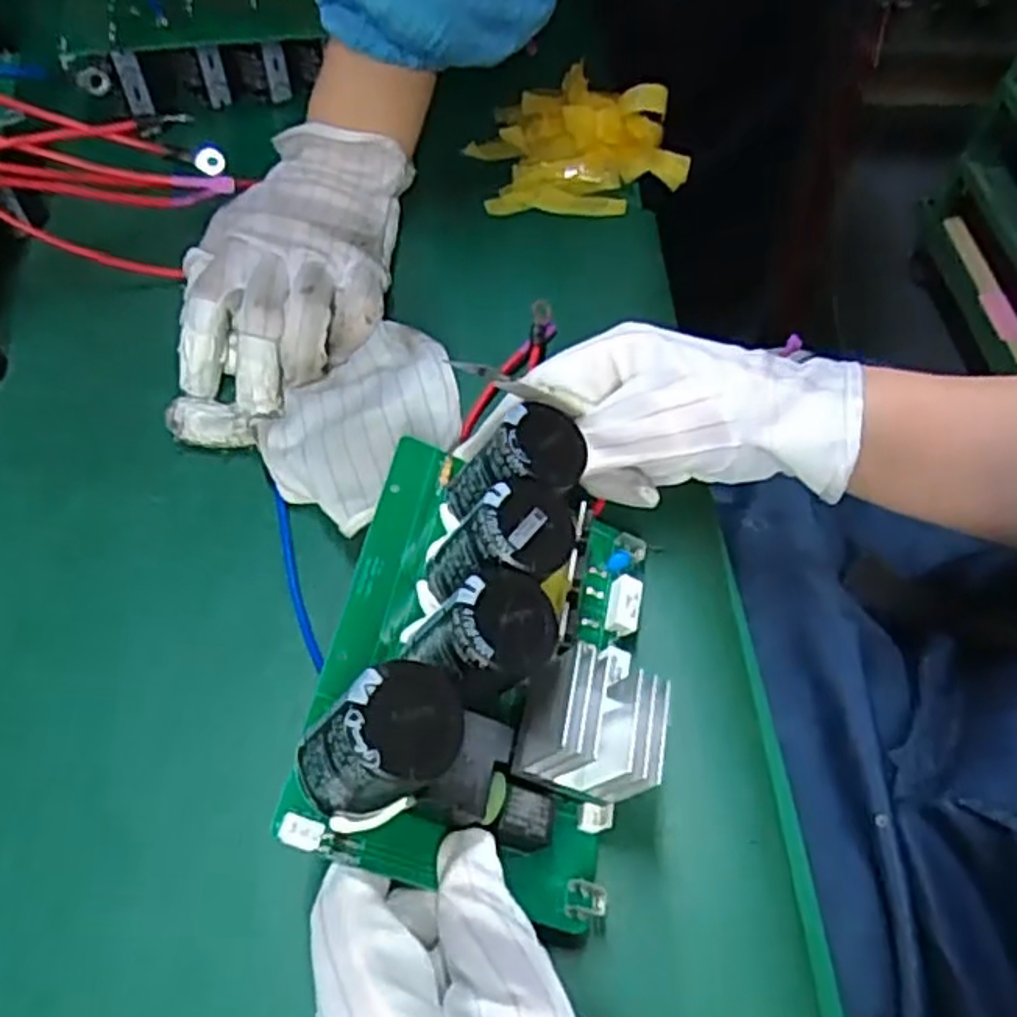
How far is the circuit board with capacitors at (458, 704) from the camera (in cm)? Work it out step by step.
Edge pixels: (560, 488), (431, 887)
Actual size: about 14.4 cm
Size in the image = sqrt((560 - 431)^2 + (887 - 488)^2) = 419 px
Focal length: about 880 px
Distance from the camera = focal length * actual size / size in the image = 880 * 14.4 / 419 = 30.2 cm
